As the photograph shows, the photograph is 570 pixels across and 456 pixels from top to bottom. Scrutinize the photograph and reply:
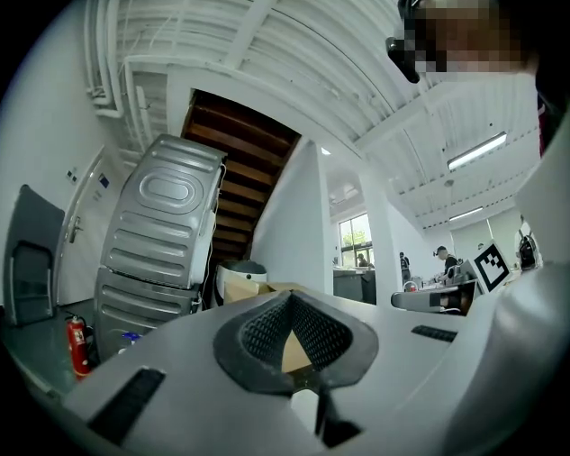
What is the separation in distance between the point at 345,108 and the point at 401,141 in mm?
991

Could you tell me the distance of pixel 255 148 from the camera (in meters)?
1.445

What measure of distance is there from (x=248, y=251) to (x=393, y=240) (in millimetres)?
2179

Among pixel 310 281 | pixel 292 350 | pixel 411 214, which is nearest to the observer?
pixel 292 350

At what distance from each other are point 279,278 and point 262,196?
1126 mm

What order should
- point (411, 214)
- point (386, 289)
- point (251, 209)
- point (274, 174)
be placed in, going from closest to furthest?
point (386, 289) → point (274, 174) → point (251, 209) → point (411, 214)

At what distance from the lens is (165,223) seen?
53.5cm

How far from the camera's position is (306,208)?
4.158 ft

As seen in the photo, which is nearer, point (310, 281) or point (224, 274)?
point (310, 281)

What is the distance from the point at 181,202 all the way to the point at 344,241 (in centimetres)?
492.4

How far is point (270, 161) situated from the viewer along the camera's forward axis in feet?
5.042

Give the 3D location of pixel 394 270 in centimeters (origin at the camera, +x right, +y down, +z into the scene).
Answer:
(113.3, 44.7, 114.3)

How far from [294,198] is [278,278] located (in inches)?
35.79

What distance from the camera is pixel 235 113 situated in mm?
1133

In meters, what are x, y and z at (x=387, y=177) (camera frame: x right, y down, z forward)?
(1.897, -0.940, 2.066)

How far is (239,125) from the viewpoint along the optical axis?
119.2cm

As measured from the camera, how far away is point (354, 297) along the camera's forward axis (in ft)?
3.775

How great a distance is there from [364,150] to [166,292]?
2.280 m

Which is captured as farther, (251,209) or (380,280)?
(251,209)

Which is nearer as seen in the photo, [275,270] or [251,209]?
[275,270]

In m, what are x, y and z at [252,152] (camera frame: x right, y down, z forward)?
(-0.373, -0.863, 1.418)

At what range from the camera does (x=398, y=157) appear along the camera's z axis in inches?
63.34

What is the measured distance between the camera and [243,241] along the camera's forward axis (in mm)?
2227
